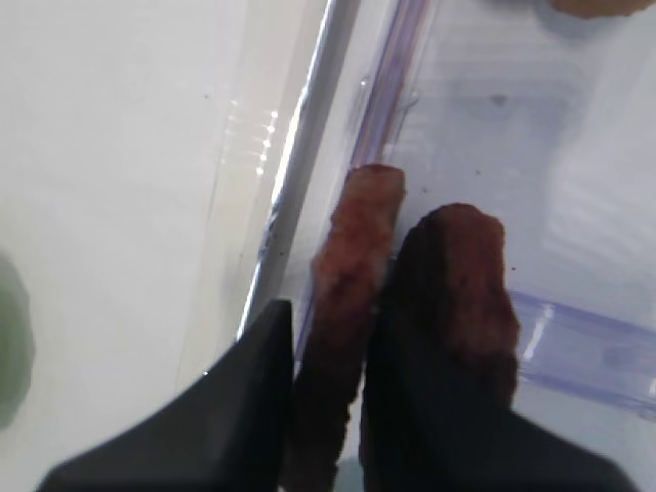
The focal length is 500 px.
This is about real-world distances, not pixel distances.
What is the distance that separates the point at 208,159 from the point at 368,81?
0.213ft

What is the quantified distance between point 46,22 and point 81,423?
15.5cm

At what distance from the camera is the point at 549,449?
6.1 cm

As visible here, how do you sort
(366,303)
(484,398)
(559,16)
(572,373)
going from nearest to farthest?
(484,398), (366,303), (559,16), (572,373)

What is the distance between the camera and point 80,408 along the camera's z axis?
0.675 feet

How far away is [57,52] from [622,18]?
19.7 cm

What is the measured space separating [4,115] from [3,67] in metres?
0.017

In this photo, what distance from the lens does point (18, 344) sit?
20.0 centimetres

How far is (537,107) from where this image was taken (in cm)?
18.2

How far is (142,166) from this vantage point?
0.609 feet

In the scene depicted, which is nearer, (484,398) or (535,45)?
(484,398)

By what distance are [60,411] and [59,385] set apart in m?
0.011

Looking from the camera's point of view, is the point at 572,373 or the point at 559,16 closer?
the point at 559,16

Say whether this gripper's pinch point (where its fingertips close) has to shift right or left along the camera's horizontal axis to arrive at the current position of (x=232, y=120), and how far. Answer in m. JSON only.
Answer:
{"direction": "left", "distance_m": 0.035}

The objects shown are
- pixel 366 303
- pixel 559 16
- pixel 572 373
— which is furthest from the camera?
pixel 572 373

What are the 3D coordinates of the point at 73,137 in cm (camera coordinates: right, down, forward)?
(-9.4, -3.4, 18.4)

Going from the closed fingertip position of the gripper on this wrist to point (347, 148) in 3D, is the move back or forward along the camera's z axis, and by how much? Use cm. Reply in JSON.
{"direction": "forward", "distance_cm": 6.3}

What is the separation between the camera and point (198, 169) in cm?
18.6

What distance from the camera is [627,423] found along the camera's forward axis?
0.207 metres

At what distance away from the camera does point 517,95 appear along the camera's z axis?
0.594ft

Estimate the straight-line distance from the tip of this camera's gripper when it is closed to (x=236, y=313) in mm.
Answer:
83

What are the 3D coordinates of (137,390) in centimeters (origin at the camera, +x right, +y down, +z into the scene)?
(-7.8, 6.5, 20.4)

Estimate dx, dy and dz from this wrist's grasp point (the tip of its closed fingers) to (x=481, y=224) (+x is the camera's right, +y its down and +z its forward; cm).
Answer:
(3.9, -2.6, 0.5)

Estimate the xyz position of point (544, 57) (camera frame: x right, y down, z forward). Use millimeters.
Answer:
(75, -61, 178)

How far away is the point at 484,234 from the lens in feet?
0.410

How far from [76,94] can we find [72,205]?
0.040 meters

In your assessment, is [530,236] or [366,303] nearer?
[366,303]
